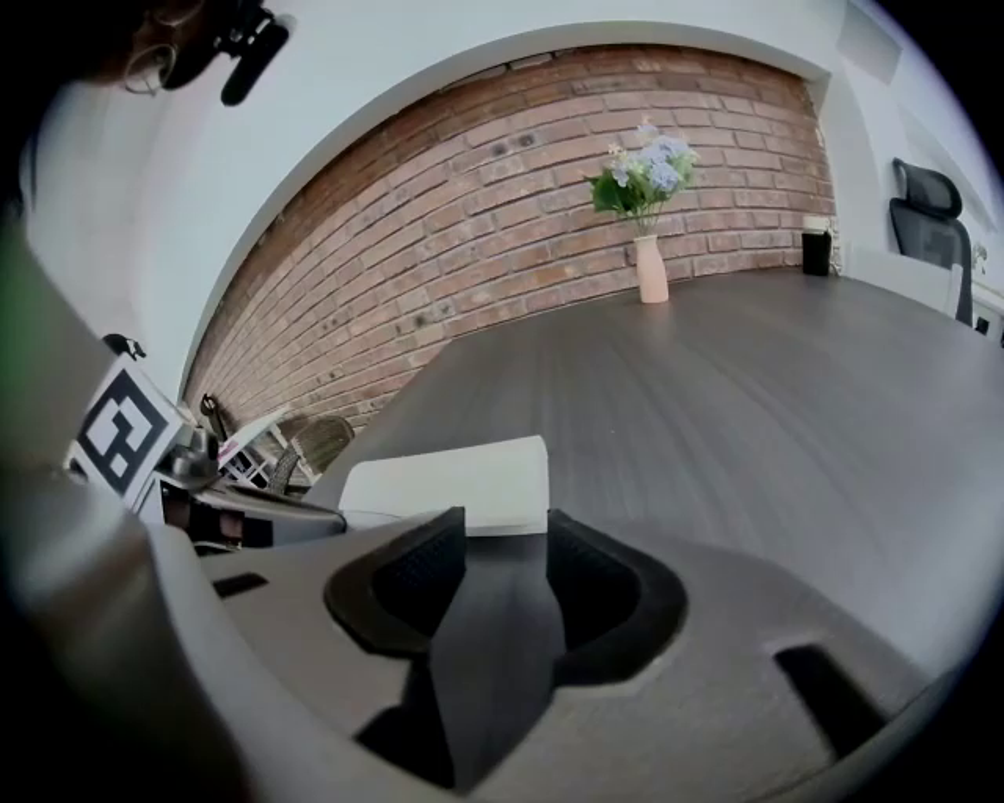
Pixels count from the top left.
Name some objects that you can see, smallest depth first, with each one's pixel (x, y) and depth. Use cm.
- pink vase: [653, 284], 38.9 cm
- wicker chair: [317, 444], 77.0 cm

